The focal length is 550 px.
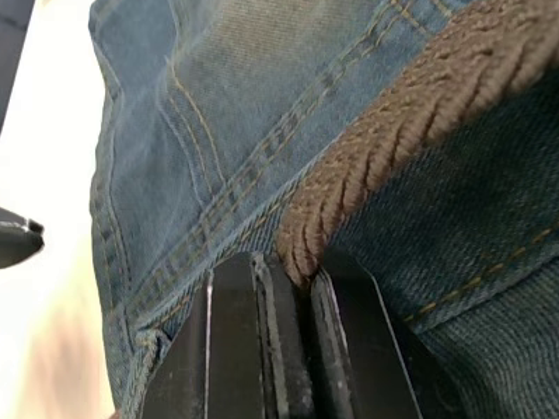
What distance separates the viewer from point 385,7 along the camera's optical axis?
12.6cm

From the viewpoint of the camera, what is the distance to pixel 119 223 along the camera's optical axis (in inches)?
7.92

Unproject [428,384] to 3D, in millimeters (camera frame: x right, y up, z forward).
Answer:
(18, -21, 65)

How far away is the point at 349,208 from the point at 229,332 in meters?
0.028

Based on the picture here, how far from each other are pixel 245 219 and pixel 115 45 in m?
0.203

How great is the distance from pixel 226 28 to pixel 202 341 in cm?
13.7

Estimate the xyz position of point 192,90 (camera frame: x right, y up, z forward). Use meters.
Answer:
(-0.029, 0.039, 0.181)

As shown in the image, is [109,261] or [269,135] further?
[109,261]

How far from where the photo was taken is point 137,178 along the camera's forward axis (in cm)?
19.7

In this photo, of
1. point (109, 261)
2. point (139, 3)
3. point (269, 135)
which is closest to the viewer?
point (269, 135)

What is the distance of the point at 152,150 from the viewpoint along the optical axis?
0.638 ft

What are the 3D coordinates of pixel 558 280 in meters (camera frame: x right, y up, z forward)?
(0.038, -0.010, 0.076)

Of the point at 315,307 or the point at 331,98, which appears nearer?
the point at 315,307

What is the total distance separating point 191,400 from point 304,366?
0.046 feet

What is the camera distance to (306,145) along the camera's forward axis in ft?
0.425

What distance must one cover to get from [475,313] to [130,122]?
7.07 inches

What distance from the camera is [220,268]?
0.082 m

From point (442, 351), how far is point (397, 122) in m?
0.036

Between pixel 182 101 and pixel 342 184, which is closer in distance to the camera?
pixel 342 184

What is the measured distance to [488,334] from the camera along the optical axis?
8.2 centimetres

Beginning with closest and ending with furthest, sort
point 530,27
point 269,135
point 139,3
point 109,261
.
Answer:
1. point 530,27
2. point 269,135
3. point 109,261
4. point 139,3

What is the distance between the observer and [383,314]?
0.246 feet

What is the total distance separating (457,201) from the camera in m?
0.087
